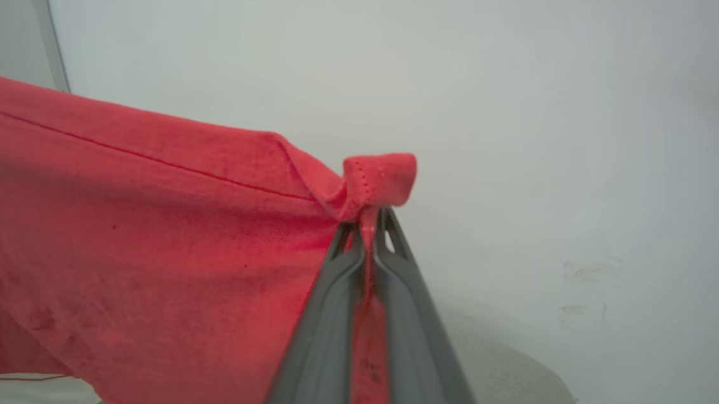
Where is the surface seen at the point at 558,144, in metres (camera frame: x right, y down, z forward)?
(0.340, -0.099, 0.521)

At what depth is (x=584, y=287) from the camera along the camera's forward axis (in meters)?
0.61

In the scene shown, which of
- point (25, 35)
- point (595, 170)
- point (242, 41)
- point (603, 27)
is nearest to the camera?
point (603, 27)

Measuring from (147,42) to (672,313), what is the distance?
1.24m

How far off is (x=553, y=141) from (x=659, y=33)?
0.20m

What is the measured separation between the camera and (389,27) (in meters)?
0.53

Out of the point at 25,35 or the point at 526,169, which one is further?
the point at 25,35

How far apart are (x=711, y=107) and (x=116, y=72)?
119.6 centimetres

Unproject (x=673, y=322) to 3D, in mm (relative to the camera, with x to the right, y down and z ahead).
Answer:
(618, 238, 582)

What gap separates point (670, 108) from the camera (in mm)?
449

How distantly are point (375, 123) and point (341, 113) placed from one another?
0.07m

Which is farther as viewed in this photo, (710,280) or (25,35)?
(25,35)

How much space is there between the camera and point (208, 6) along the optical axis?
615 mm

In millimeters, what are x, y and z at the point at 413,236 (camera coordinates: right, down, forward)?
(117, 75, 683)

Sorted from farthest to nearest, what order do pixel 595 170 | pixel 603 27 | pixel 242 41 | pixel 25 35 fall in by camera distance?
1. pixel 25 35
2. pixel 242 41
3. pixel 595 170
4. pixel 603 27

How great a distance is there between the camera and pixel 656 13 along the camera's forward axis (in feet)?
1.34

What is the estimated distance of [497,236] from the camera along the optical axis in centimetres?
62.4

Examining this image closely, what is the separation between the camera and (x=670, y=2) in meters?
0.40

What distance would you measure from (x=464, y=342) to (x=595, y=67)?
48.7 centimetres

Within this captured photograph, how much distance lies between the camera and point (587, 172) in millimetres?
524

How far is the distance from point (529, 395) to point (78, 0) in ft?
4.06

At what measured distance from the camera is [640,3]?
412 millimetres
